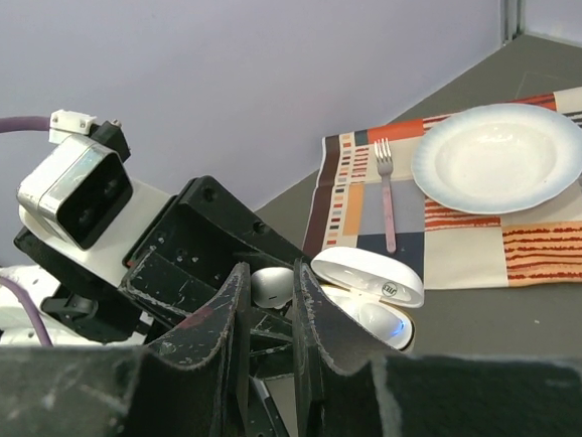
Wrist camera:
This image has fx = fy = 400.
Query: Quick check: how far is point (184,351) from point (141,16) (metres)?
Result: 0.549 meters
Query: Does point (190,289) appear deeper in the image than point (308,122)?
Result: No
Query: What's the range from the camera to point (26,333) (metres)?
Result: 0.381 meters
